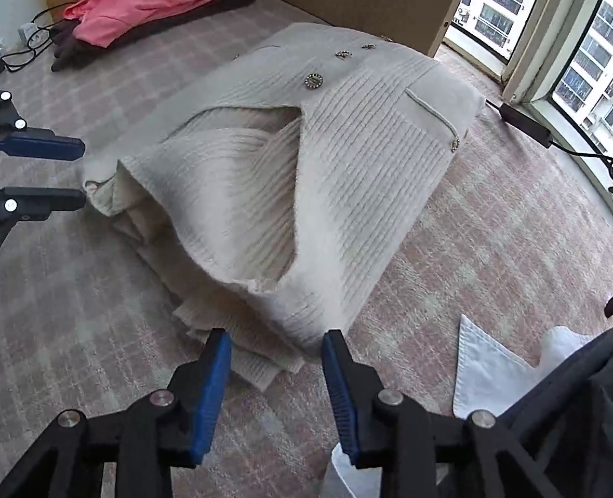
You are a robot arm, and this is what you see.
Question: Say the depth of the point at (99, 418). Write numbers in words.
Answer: Six centimetres.

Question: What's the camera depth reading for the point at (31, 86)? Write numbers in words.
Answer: Twenty-seven centimetres.

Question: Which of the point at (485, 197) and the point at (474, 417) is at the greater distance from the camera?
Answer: The point at (485, 197).

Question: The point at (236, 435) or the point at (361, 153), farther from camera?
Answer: The point at (361, 153).

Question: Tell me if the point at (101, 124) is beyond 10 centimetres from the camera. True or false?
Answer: True.

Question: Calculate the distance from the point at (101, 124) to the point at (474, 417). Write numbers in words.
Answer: Thirty-four centimetres.

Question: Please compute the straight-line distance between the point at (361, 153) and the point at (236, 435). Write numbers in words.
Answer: Seventeen centimetres.

